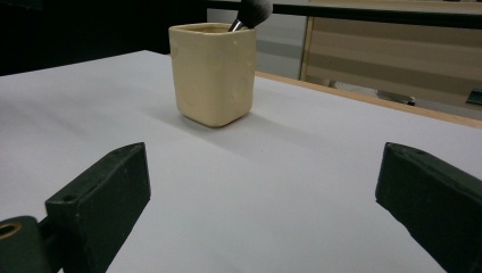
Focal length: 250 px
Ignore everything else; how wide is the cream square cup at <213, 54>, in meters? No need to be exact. 0.10 meters
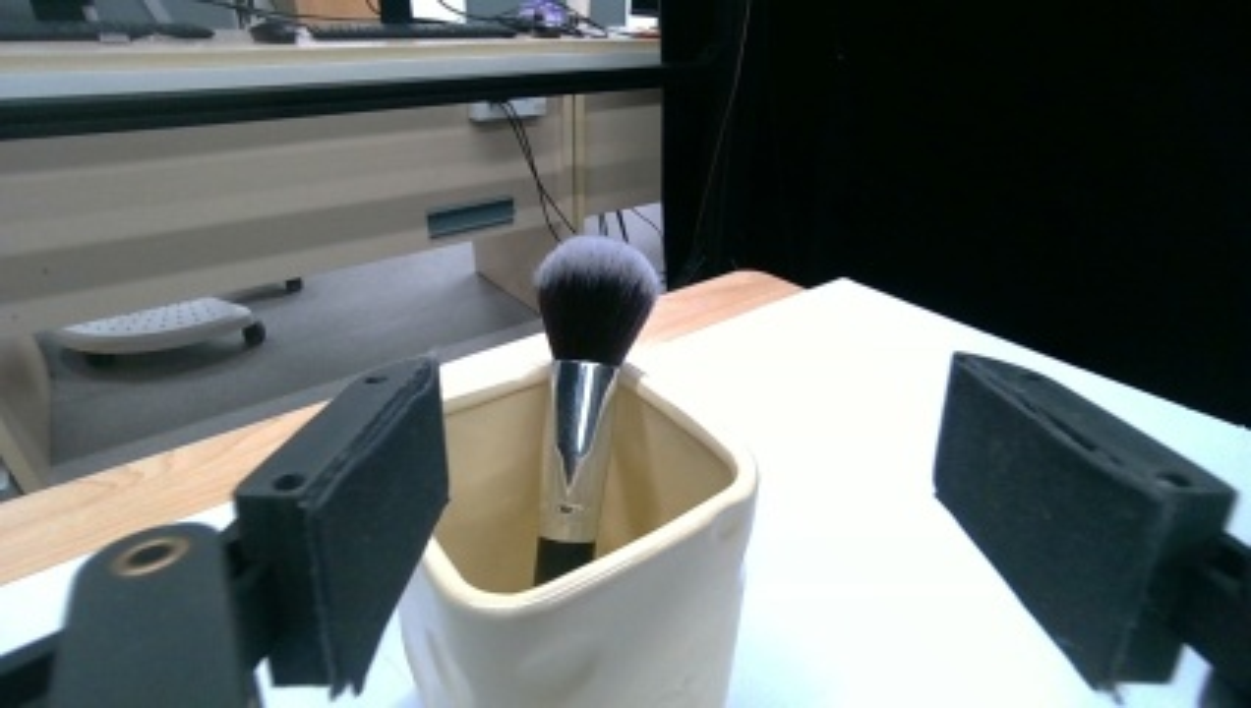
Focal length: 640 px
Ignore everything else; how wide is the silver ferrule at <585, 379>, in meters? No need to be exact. 0.02 meters
